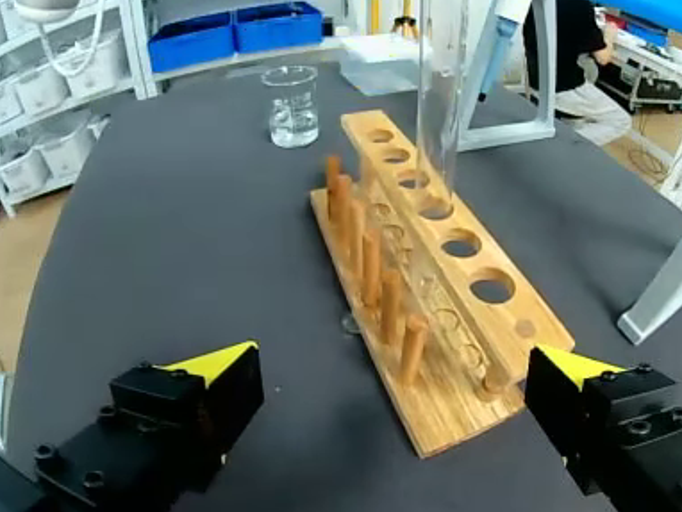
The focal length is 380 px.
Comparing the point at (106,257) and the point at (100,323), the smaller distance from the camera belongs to the point at (100,323).
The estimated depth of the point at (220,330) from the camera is 10.1 in.
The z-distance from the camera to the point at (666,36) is 44.5 in.
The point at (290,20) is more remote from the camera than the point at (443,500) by 51.1 in.
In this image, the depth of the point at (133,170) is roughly 16.7 in.
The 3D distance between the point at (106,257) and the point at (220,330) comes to 6.3 in.
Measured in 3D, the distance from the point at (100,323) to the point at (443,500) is 10.8 in.
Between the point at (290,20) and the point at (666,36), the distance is 76.5 in.
